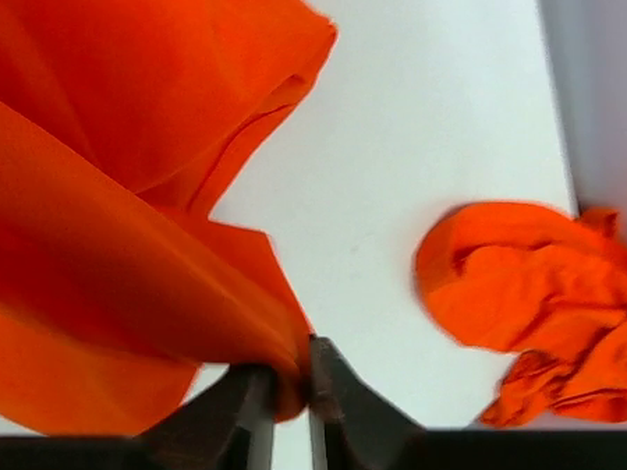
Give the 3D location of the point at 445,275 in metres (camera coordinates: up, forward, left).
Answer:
(-0.026, 0.347, -0.082)

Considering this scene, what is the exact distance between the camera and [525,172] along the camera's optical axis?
1.263ft

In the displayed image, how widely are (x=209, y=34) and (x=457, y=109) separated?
18.3 centimetres

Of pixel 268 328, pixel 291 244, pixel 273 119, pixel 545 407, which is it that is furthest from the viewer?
pixel 545 407

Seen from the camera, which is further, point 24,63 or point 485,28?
point 485,28

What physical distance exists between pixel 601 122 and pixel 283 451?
31.8 cm

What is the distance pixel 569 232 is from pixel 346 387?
37.6 cm

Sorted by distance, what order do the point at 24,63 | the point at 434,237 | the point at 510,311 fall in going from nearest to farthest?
the point at 24,63
the point at 434,237
the point at 510,311

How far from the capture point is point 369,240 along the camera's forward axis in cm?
33.1

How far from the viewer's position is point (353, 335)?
1.185 ft

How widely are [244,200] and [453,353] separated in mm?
248

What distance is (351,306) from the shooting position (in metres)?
0.348

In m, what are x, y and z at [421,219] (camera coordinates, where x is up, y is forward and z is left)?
(0.009, 0.347, -0.067)

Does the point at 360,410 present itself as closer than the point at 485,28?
Yes

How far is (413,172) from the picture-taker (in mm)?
326

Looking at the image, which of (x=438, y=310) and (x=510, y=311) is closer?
(x=438, y=310)

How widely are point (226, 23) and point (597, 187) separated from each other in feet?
1.171

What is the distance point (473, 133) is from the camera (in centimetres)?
33.9

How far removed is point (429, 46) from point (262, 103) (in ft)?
0.398

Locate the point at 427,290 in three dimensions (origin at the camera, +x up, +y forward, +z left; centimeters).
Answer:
(-3.7, 36.1, -7.4)

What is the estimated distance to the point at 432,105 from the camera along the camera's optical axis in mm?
312

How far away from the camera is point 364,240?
0.328 metres

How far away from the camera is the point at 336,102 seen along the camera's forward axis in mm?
276
